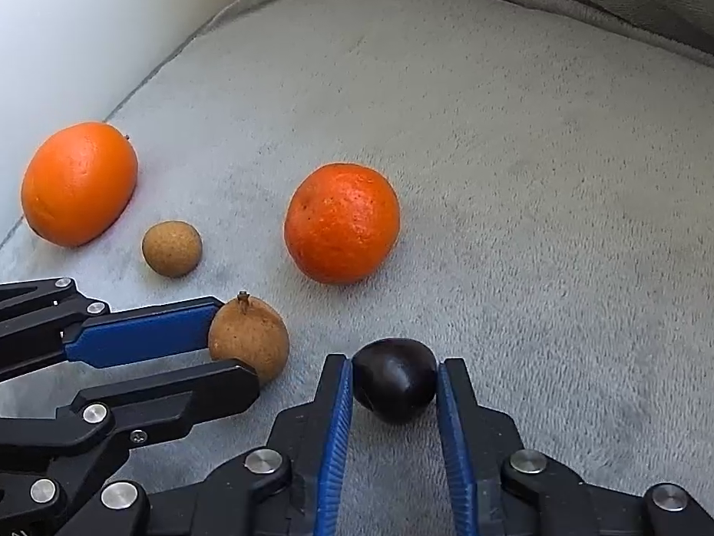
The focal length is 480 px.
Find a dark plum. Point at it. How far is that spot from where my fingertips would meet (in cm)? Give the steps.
Where the fingertips would meet: at (392, 382), depth: about 12.9 cm
Dark plum: at (395, 379), depth: about 11.7 cm
Ahead = object depth - fingertip depth = 11.7 - 12.9 = -1.2 cm
Right of the fingertips: about 0.1 cm
Down from the fingertips: about -0.4 cm
Distance = sqrt(ahead^2 + right^2 + down^2) = sqrt((-1.2)^2 + 0.1^2 + (-0.4)^2) = 1.3 cm
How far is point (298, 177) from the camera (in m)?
0.20
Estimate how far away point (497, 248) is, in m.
0.15
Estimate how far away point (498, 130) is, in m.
0.18
